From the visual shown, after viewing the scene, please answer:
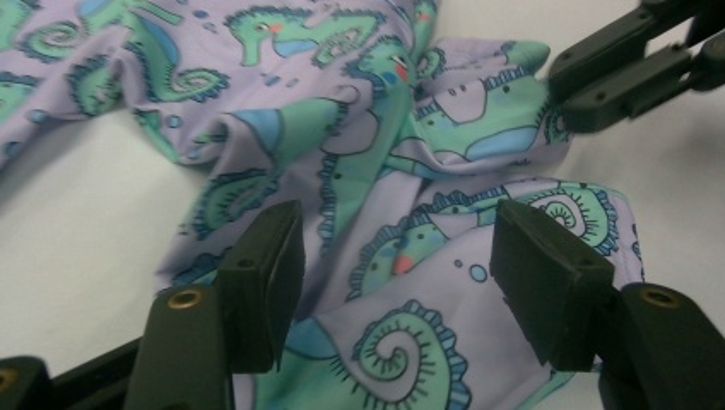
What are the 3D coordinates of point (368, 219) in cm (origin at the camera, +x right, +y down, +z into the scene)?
(0.2, 0.5, 13.6)

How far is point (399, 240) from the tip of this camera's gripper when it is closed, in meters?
0.018

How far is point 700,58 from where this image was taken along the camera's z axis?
0.130 metres

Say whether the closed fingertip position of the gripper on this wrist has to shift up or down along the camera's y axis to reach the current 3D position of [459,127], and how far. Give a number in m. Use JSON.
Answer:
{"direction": "up", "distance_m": 0.041}

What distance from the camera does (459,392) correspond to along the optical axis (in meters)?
0.085

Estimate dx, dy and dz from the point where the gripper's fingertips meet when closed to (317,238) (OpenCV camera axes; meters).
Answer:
(-0.024, 0.003, 0.007)

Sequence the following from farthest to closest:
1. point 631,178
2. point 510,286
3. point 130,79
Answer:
point 631,178 > point 130,79 > point 510,286

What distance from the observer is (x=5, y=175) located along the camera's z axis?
0.509 ft

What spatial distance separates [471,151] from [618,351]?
10.4 centimetres

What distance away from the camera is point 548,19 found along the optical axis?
0.288 m

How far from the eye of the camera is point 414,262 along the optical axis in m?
0.129

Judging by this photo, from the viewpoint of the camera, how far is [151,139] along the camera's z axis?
17.2 centimetres

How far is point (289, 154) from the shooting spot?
11.4 cm

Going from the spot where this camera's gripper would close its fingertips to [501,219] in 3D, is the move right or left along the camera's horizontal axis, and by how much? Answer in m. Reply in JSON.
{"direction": "right", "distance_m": 0.025}

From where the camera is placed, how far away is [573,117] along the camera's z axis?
5.79 inches

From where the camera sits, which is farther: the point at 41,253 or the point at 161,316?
the point at 41,253

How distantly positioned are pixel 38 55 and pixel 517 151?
24.8 cm

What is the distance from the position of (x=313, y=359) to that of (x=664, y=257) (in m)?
0.173

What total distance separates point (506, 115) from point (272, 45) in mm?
144

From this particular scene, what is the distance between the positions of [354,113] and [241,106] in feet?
0.272

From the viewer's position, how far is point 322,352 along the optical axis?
0.095 m

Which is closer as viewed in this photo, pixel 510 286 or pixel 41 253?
pixel 510 286

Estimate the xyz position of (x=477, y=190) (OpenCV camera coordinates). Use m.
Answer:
(0.050, -0.006, 0.161)

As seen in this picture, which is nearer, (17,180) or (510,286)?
(510,286)

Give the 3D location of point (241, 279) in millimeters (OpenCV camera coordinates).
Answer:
(-23, 14, 70)

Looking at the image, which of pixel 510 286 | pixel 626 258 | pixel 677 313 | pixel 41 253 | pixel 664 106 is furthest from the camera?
pixel 664 106
